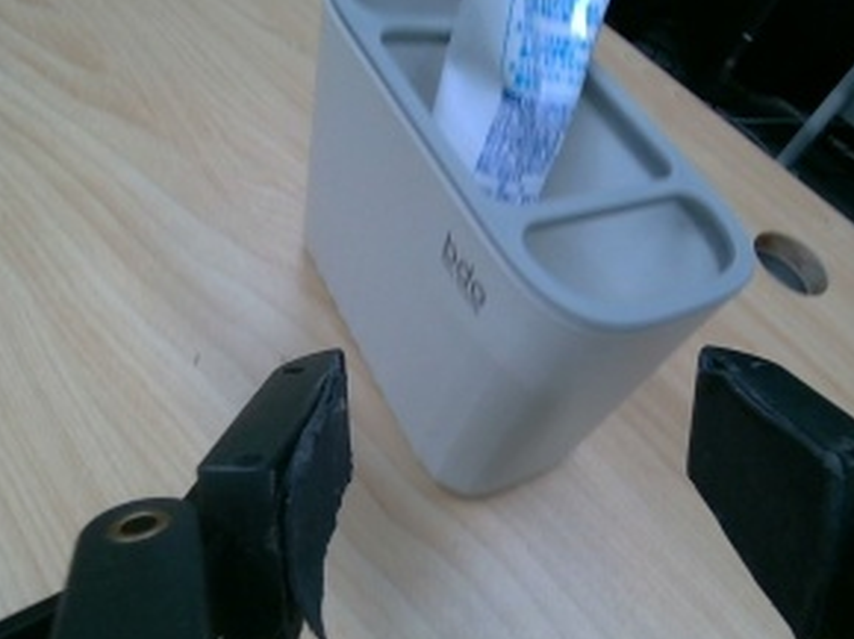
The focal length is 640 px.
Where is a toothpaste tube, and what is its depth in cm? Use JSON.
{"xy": [525, 33], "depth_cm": 18.0}
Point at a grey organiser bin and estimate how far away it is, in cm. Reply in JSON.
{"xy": [516, 307], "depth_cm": 15.2}
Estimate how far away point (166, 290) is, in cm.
24.4
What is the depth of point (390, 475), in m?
0.228
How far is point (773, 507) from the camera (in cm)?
7.9
